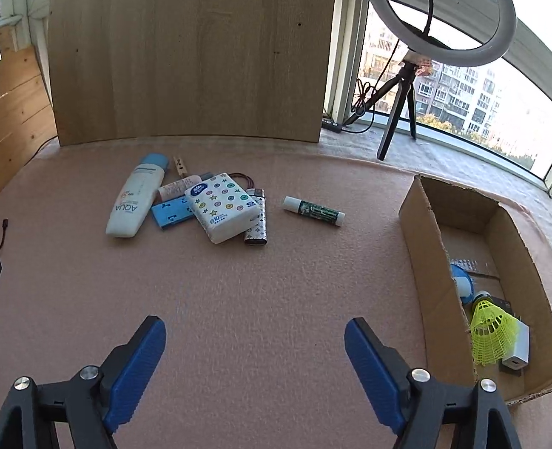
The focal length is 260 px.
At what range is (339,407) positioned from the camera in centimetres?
15.9

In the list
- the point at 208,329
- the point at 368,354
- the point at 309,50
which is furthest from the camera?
the point at 309,50

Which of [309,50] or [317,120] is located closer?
[309,50]

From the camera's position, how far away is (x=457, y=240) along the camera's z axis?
29.4 centimetres

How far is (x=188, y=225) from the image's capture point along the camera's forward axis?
10.87 inches

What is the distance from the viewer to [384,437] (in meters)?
0.140

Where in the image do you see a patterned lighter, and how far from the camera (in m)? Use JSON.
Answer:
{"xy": [260, 226], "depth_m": 0.270}

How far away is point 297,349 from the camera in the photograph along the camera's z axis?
192mm

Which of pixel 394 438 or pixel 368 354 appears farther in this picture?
pixel 394 438

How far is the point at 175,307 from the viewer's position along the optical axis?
8.13 inches

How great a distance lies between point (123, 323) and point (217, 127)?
1.150ft

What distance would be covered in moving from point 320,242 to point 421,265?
0.111 metres

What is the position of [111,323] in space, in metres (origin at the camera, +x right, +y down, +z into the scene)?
(-0.144, 0.085, 0.186)

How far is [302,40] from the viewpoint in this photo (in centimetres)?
34.2

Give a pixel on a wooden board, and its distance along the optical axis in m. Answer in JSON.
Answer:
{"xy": [193, 47], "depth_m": 0.344}

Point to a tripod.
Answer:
[440,17]

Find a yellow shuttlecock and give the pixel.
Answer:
(489, 332)

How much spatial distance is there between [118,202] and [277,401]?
0.260 metres

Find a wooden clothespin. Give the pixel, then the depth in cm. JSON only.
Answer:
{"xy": [180, 166], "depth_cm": 33.8}

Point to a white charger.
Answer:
[519, 347]

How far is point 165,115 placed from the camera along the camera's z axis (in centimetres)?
41.0

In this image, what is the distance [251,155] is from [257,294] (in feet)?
0.772

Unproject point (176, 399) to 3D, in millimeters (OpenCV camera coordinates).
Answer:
(-71, 128, 151)
